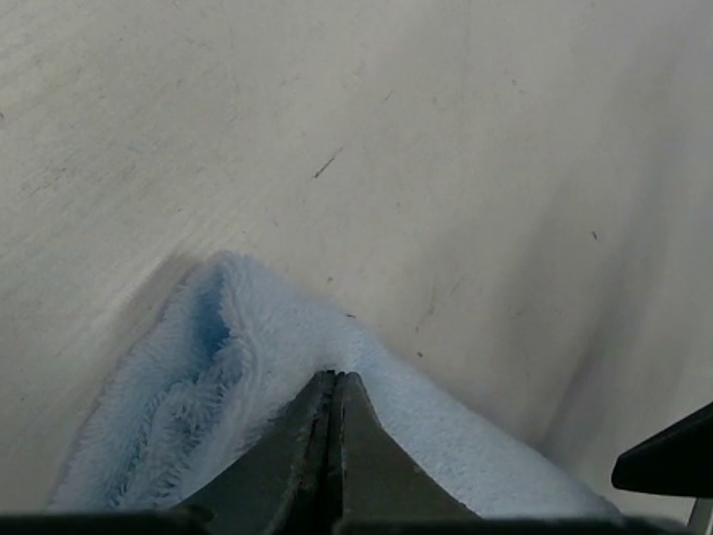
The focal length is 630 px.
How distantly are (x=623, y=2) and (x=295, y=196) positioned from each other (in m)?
0.208

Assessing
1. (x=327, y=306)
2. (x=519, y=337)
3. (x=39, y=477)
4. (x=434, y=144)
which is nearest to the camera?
(x=39, y=477)

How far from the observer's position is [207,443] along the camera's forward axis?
0.140 m

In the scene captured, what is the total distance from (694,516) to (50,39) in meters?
0.355

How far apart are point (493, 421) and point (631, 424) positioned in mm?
99

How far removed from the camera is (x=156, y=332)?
0.472ft

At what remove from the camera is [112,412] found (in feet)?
0.447

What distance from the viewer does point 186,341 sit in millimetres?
145

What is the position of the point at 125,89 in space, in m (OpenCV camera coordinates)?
(-0.052, -0.040, 0.144)

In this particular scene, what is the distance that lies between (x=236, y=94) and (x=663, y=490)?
0.600 ft

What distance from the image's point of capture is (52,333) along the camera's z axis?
133mm

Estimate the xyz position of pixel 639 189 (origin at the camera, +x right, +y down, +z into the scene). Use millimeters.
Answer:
(133, -36, 292)

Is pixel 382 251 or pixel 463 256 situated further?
pixel 463 256

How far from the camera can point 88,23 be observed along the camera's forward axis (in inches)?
5.49

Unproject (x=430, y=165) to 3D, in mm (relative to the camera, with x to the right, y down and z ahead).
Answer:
(24, -33, 205)

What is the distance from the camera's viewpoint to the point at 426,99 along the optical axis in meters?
0.204

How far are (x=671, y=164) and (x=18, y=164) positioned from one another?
0.966ft

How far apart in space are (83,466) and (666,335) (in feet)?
0.897

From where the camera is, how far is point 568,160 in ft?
0.836

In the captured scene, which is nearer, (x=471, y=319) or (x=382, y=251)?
(x=382, y=251)

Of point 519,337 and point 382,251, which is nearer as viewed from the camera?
point 382,251

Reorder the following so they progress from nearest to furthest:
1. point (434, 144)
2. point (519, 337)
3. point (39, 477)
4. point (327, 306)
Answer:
1. point (39, 477)
2. point (327, 306)
3. point (434, 144)
4. point (519, 337)

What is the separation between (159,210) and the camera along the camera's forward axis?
148mm
